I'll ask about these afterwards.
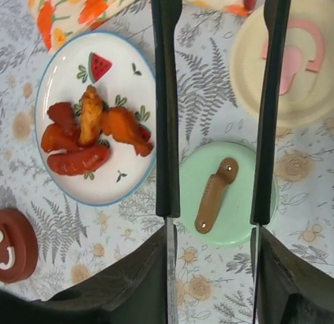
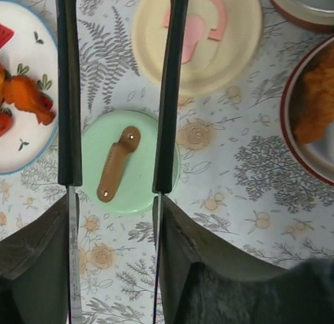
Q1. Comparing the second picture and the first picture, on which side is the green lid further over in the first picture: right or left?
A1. right

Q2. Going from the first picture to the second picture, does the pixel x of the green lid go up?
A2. no

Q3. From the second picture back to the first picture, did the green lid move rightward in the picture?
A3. yes

